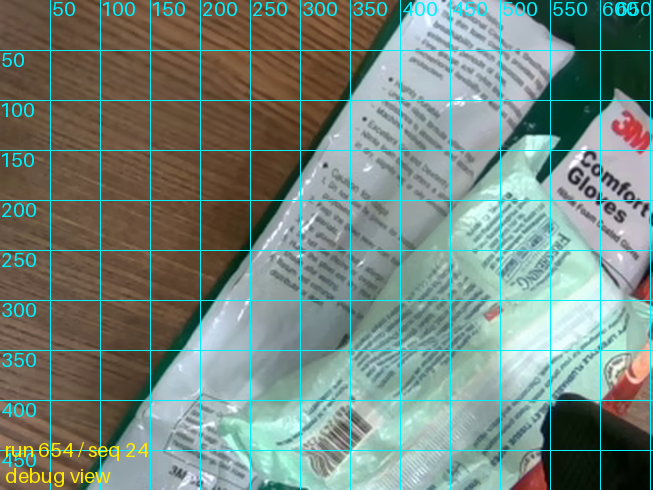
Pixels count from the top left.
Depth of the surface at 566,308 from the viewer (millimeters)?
approximately 172 millimeters
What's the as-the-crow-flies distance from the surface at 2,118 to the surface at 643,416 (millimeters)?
approximately 255 millimeters
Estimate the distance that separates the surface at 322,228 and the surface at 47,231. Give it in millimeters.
approximately 87 millimeters
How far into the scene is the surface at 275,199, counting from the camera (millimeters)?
approximately 192 millimeters
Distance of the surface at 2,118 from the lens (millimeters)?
approximately 166 millimeters
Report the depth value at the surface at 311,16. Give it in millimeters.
approximately 187 millimeters
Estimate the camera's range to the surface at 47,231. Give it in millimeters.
approximately 174 millimeters
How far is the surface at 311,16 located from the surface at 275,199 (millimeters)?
approximately 61 millimeters
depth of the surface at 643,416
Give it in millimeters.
approximately 240 millimeters
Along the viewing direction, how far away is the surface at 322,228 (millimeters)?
approximately 179 millimeters
